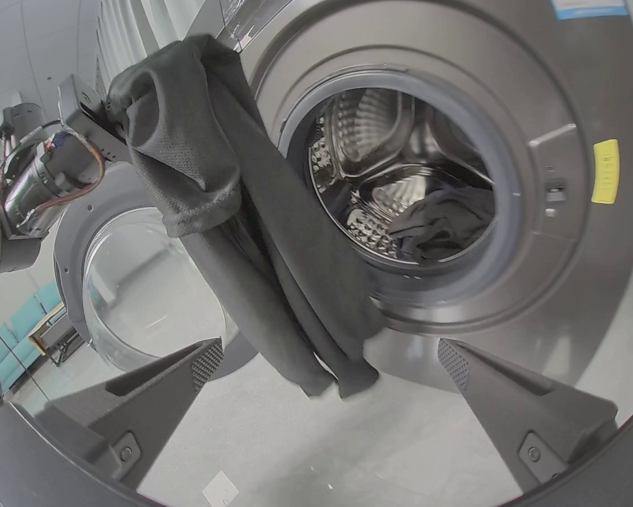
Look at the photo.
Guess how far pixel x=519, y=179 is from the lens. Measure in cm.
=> 15.5 cm
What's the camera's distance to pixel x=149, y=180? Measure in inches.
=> 4.8 in
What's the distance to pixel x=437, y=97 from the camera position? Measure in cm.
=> 15.5 cm
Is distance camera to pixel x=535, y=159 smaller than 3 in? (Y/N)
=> N
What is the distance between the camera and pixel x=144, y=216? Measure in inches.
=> 12.6 in
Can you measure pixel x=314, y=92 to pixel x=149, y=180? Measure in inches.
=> 7.7 in
